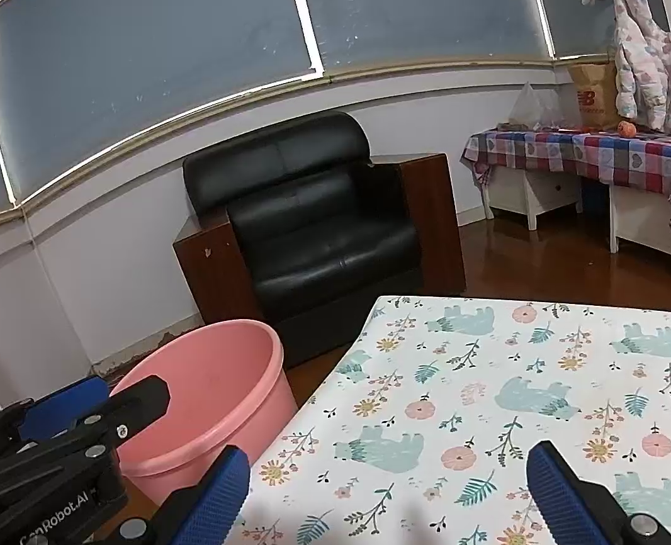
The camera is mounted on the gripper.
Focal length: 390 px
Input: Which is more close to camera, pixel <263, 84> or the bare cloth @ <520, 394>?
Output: the bare cloth @ <520, 394>
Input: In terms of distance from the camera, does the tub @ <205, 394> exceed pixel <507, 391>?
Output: yes
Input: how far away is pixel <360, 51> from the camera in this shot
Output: 6 ft
